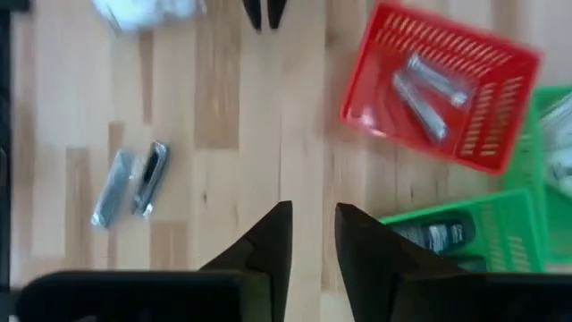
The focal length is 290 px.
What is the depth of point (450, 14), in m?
0.300
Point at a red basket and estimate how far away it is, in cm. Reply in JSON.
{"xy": [492, 62], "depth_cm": 26.6}
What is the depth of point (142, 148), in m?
0.295
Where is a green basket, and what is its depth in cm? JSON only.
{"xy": [505, 241], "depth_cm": 27.4}
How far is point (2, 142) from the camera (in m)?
0.290
